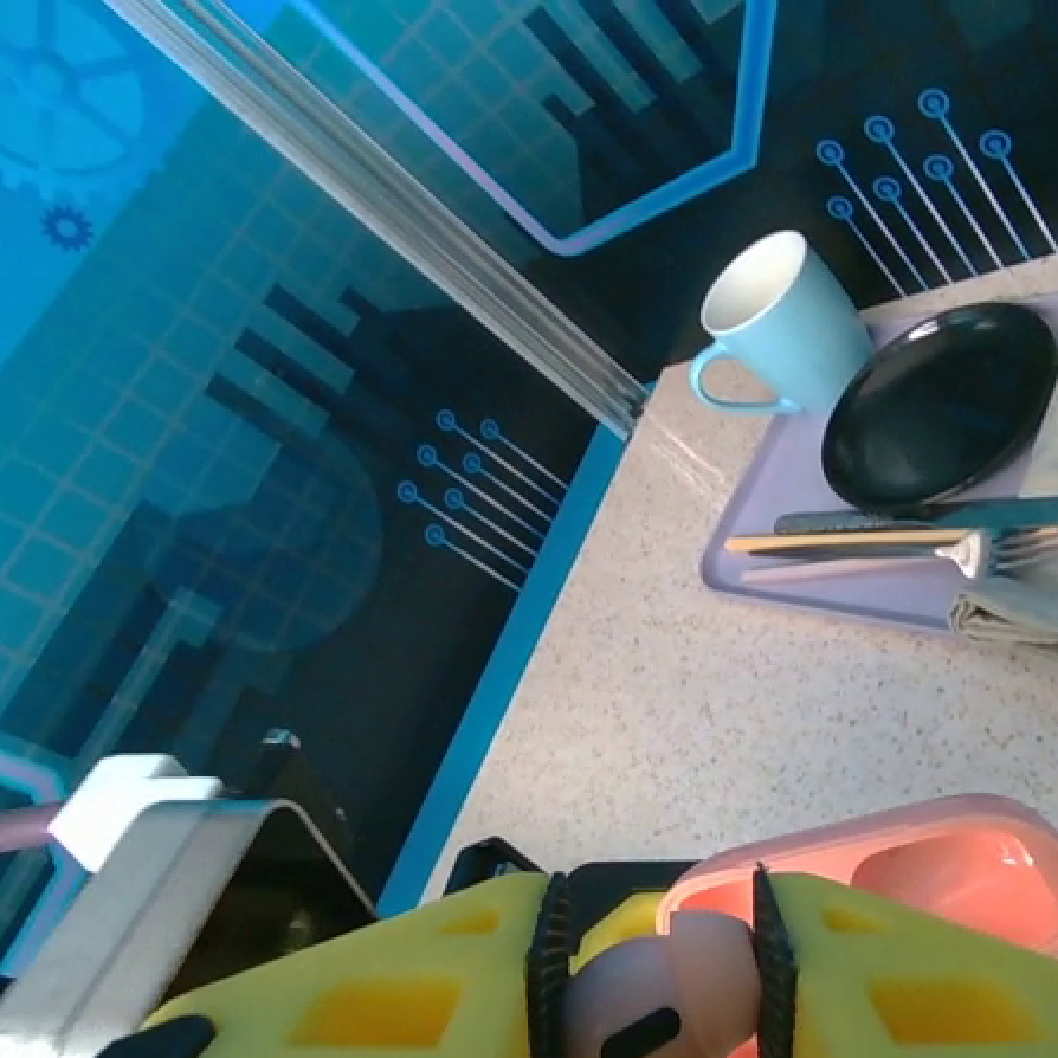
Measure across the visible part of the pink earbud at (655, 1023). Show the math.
Actual size ≈ 1.8 cm
Endpoints: (564, 1023), (756, 1023)
Size in the image = 756 - 564 = 192 px
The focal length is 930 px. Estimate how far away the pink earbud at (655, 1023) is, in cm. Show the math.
Depth = focal length × actual size / size in the image = 930 × 1.8 / 192 = 8.7 cm
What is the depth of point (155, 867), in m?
0.119
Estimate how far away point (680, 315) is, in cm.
78.0
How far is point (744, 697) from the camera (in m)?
0.559
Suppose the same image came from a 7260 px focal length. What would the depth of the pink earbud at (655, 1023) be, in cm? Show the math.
Depth = focal length × actual size / size in the image = 7260 × 1.8 / 192 = 68.1 cm
